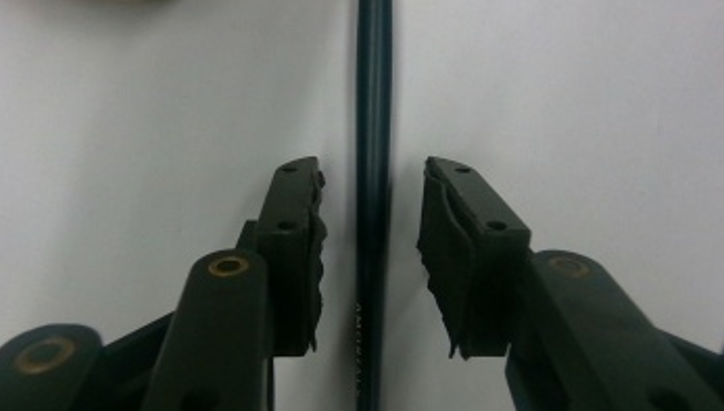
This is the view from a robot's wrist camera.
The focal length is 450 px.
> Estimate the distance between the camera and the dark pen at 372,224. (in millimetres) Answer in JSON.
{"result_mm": 106}
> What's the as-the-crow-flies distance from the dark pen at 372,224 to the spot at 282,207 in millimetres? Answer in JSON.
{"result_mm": 35}
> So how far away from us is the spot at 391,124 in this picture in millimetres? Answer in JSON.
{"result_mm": 109}
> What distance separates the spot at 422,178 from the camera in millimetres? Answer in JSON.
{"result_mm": 111}
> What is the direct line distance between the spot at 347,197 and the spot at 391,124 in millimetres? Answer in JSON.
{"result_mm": 20}
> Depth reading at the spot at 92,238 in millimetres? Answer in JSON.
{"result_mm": 108}
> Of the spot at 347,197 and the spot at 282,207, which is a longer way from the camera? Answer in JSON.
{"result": "spot at 347,197"}
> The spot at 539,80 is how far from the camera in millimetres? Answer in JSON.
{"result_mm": 110}
